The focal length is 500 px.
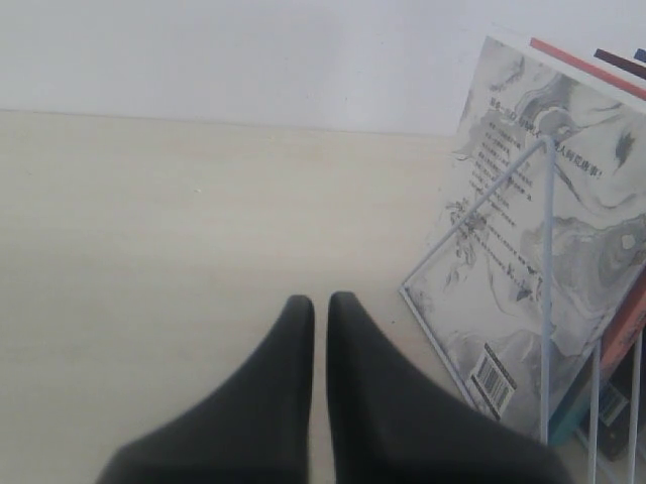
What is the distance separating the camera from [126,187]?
51.5 centimetres

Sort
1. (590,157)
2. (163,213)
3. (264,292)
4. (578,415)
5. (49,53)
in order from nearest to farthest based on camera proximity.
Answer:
(590,157), (578,415), (264,292), (163,213), (49,53)

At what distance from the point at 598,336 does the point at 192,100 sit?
54.8cm

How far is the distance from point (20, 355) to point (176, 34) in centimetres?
41.6

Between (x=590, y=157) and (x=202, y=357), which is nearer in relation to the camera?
(x=590, y=157)

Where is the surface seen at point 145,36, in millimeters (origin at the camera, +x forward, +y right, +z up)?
(603, -211, 220)

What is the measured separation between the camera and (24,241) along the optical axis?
16.77 inches

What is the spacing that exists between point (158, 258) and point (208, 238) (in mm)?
49

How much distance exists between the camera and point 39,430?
29.1cm

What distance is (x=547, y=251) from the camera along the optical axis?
10.36 inches

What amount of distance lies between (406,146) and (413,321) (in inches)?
13.44

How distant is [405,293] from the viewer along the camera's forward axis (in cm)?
41.7

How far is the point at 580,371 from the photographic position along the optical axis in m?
0.26

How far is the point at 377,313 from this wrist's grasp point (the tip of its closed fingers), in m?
0.28

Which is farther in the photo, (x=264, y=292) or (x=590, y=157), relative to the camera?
(x=264, y=292)

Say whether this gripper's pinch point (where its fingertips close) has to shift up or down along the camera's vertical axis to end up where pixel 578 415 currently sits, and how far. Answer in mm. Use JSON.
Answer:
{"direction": "down", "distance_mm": 80}

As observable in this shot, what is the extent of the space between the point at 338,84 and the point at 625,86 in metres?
0.45

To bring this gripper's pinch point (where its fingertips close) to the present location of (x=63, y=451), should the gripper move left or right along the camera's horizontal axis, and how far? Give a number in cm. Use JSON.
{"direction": "left", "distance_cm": 14.7}

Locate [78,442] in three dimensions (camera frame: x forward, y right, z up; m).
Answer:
(0.288, -0.139, -0.128)

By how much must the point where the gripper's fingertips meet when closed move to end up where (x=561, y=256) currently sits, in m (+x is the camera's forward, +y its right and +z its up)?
(0.142, 0.124, 0.013)

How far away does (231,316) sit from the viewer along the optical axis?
38.0 centimetres

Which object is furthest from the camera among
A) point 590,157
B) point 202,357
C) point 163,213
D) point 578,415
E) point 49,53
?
point 49,53

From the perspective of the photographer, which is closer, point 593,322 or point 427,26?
point 593,322

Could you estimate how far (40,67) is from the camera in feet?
2.01

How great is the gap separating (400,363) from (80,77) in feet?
2.14

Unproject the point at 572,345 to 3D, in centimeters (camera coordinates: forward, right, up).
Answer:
(25.7, 12.9, -6.4)

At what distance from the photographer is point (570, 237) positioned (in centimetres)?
25.6
